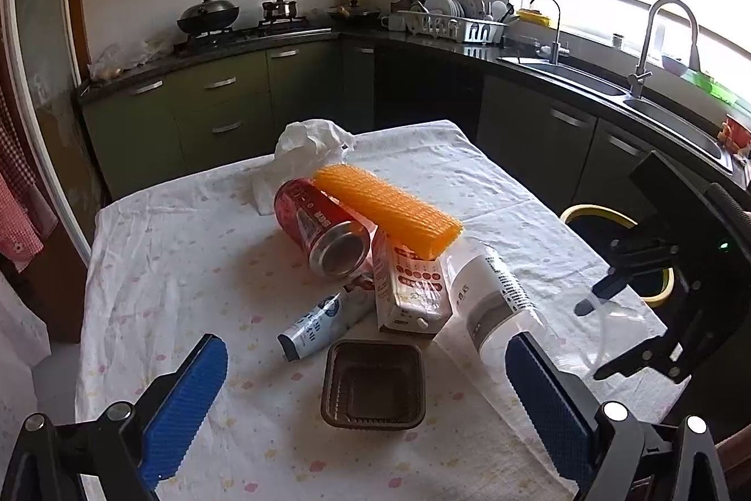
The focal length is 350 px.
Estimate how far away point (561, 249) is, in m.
0.367
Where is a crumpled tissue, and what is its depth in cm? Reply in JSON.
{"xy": [309, 144], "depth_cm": 43.5}
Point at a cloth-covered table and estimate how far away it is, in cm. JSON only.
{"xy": [186, 256], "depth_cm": 35.5}
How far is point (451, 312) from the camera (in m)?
0.260
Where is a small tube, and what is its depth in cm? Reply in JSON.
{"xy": [315, 326], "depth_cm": 25.6}
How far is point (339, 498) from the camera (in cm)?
18.2
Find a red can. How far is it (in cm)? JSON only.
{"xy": [323, 228], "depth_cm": 29.4}
